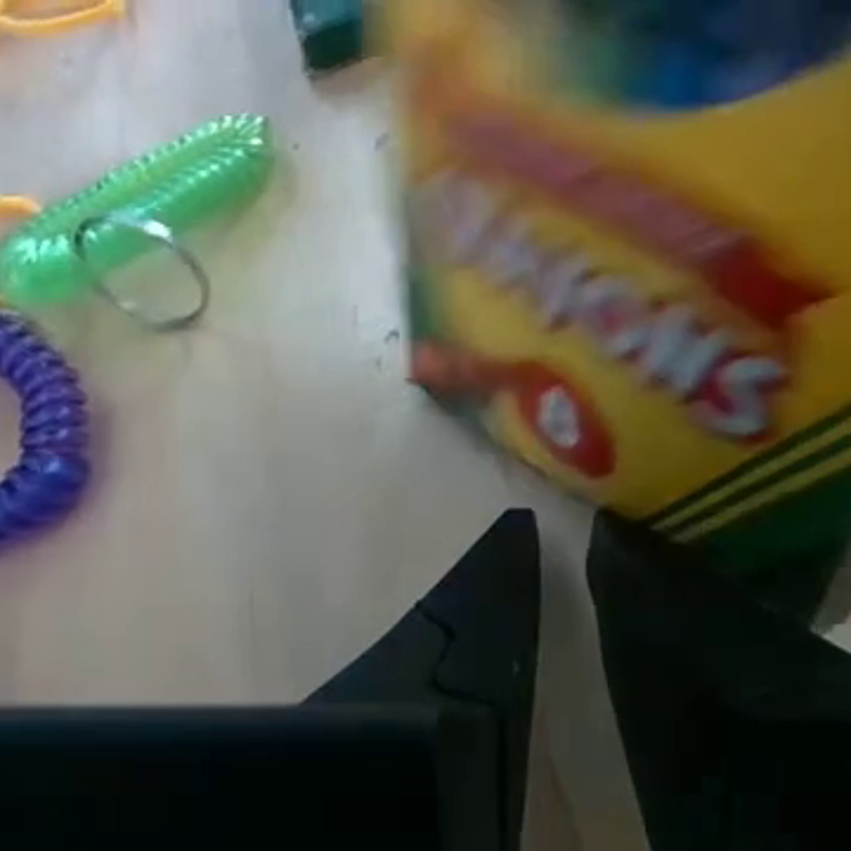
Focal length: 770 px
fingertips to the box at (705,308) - 48 mm
